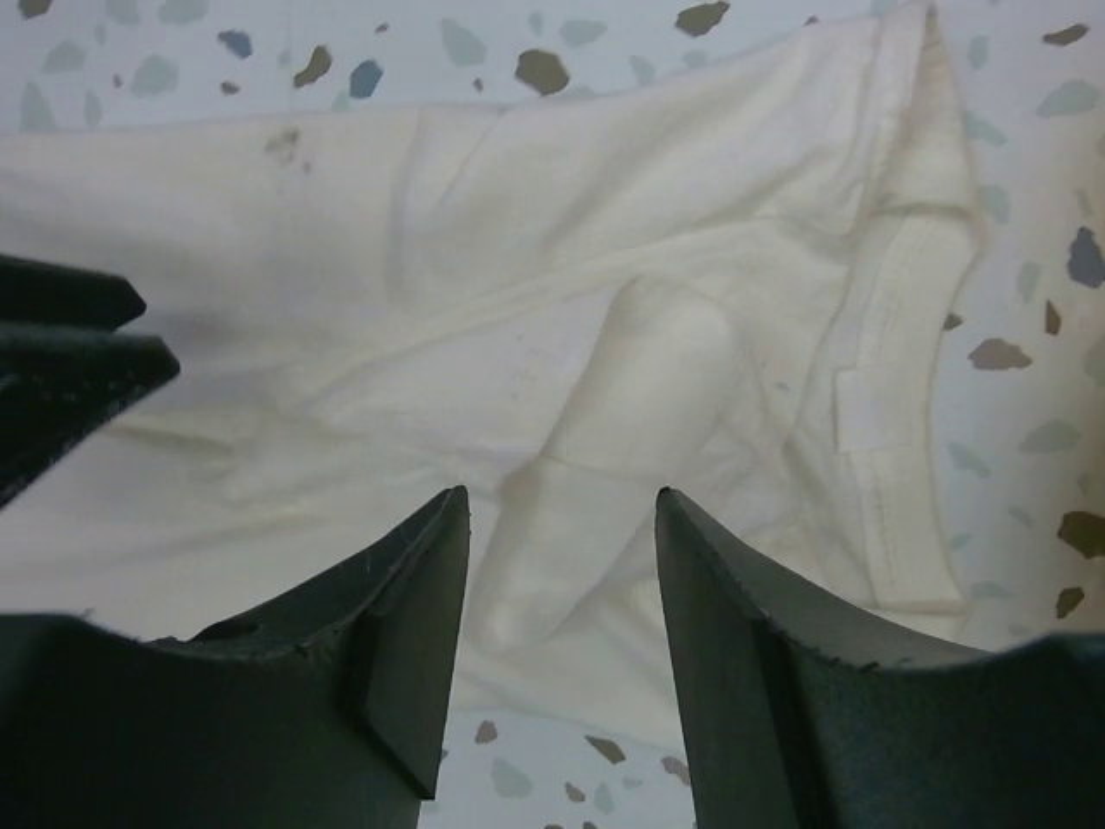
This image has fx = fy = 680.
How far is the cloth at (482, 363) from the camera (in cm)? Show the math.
True size ≈ 24.4 cm
Edges: (444, 107), (534, 710)
Size in the image = √((534 - 444)² + (710 - 107)²) = 610 px
Distance = focal length · true size / size in the image = 680 · 24.4 / 610 = 27.2 cm
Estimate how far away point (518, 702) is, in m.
0.28
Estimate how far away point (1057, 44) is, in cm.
23.5
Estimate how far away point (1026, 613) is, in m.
0.25
